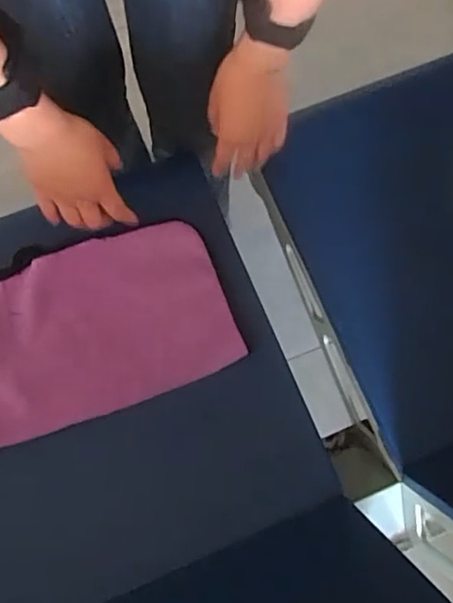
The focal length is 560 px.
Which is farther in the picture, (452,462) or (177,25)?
(452,462)

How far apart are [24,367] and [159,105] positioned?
340 millimetres

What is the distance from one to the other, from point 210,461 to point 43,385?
19.8 cm

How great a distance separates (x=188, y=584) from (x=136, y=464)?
14.1cm

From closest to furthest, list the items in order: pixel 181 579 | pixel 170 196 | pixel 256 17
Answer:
pixel 256 17
pixel 181 579
pixel 170 196

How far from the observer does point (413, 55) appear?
50.18 inches

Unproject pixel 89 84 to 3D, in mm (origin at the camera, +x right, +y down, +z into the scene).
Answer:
(-140, -220, 595)

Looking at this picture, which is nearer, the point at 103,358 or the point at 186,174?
the point at 103,358

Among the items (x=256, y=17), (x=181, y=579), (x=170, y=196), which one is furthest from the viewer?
(x=170, y=196)

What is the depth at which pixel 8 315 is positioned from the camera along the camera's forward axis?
0.597 metres

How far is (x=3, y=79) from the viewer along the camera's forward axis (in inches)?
15.46

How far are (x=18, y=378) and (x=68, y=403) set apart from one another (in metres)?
0.058

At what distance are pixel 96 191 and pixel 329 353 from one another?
0.344 m

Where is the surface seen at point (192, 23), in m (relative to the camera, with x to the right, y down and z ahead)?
(-0.032, -0.261, 0.552)

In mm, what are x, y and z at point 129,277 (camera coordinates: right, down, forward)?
(-107, -24, 618)

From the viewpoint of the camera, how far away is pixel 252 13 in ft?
1.569

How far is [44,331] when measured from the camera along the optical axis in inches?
23.57

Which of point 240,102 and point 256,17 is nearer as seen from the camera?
point 256,17

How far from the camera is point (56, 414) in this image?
1.901 ft

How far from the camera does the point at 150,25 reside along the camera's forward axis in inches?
22.69

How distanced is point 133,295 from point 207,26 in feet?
0.902

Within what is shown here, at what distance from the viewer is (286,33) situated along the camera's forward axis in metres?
0.478

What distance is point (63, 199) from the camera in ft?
1.731
